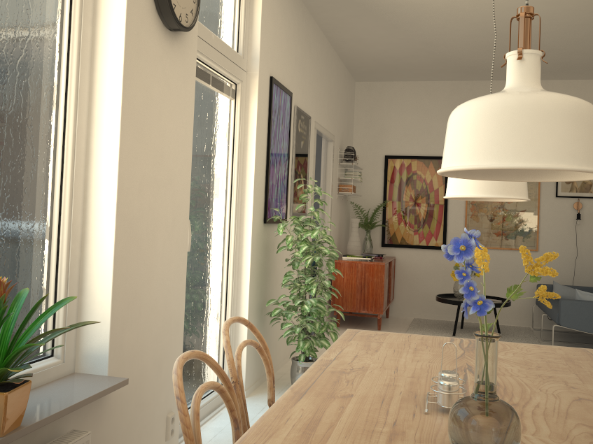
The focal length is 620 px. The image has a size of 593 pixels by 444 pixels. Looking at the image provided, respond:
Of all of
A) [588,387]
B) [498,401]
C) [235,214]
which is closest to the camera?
[498,401]

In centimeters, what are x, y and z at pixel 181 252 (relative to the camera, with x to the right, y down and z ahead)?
(-54, 14, 294)

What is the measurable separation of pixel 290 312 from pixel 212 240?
0.80m

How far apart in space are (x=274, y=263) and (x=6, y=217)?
8.59ft

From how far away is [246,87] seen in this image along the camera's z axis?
397 cm

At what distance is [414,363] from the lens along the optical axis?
1.74 m

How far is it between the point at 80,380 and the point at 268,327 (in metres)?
2.23

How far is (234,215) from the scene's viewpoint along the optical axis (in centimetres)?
390

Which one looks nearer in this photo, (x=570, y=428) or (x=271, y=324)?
(x=570, y=428)

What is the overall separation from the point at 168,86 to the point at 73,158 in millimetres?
604

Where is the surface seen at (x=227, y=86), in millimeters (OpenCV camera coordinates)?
(-417, -825, 3753)

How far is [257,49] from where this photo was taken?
3953mm

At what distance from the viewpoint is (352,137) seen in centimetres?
771

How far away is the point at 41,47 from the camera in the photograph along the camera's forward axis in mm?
2149

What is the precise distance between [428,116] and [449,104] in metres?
0.28

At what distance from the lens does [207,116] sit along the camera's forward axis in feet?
11.4

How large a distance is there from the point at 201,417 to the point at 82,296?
1.41m

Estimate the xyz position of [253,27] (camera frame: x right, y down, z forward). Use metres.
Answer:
(-0.28, -1.25, 3.96)

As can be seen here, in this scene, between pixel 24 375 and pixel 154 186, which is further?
pixel 154 186

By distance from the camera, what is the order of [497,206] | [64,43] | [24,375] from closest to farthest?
[24,375] < [64,43] < [497,206]

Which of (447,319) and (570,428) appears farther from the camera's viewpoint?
(447,319)

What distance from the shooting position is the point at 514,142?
771 mm

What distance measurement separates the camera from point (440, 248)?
24.6 ft
